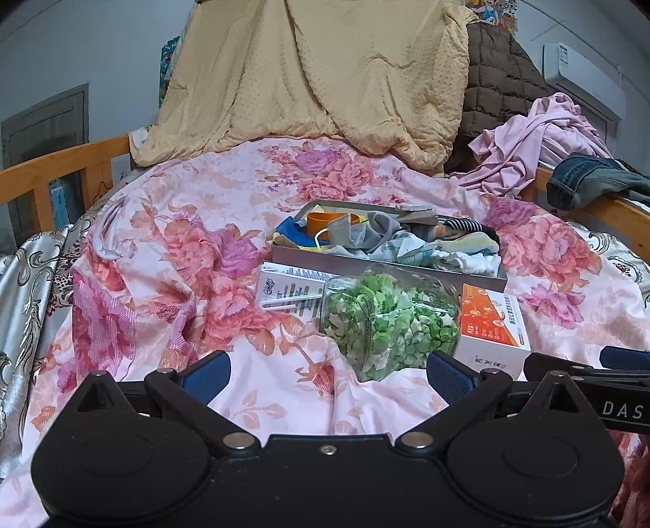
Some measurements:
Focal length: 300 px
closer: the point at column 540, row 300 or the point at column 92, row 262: The point at column 92, row 262
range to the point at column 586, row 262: 36 cm
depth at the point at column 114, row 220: 34 cm
